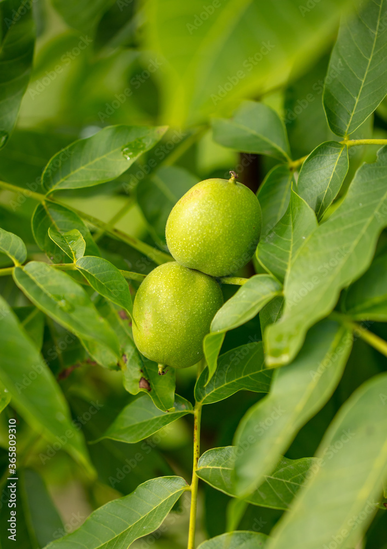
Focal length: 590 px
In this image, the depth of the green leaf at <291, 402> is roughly 224 millimeters.
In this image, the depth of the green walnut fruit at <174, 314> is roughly 296 millimeters.
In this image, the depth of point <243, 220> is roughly 299 millimeters.
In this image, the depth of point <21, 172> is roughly 430 millimeters.
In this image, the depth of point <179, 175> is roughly 397 millimeters.
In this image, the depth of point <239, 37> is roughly 196 millimeters.
